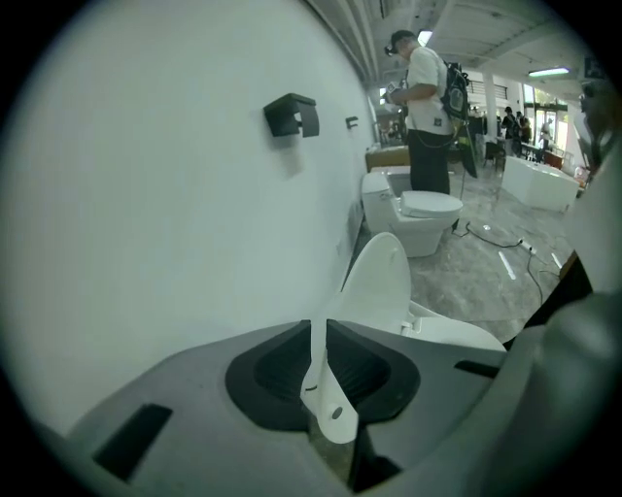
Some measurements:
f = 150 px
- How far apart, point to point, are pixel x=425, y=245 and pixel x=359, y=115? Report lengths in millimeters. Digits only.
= 2082
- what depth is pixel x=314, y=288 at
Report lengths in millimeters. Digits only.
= 648
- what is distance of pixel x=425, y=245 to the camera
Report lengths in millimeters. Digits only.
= 1007
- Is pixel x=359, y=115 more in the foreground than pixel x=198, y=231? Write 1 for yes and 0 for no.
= 0
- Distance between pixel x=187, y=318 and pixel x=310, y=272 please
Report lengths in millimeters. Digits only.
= 459
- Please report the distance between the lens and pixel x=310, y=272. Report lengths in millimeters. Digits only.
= 610
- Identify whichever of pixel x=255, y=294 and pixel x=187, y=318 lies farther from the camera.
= pixel x=255, y=294
